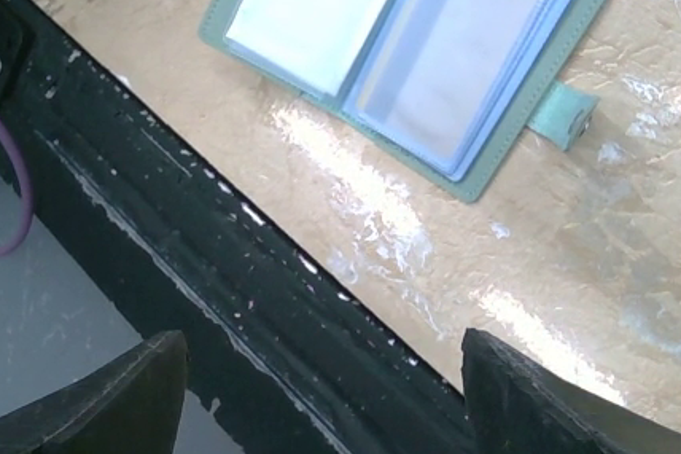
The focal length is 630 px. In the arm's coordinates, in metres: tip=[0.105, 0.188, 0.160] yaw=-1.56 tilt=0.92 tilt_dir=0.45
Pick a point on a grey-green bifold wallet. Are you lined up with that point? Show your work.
Grey-green bifold wallet: at (411, 16)
Spot straight below the gripper: (490, 287)
Offset right in the picture ≈ -0.033 m
Offset up in the picture ≈ 0.119 m
Picture right, in the arm's axes = (cos(yaw), sin(yaw)) = (cos(-1.56), sin(-1.56)) = (0.011, -1.000)
Picture up, in the arm's axes = (-sin(yaw), cos(yaw)) = (1.000, 0.011)
Move = offset right * picture right + offset up * picture up = -0.033 * (0.011, -1.000) + 0.119 * (1.000, 0.011) = (0.119, 0.034) m
Target = tip + move = (0.105, 0.188) + (0.119, 0.034) = (0.224, 0.222) m
Distance to move = sqrt(0.119^2 + 0.034^2) = 0.124 m
Lined up (within 0.02 m)? 0.124 >= 0.02, so no
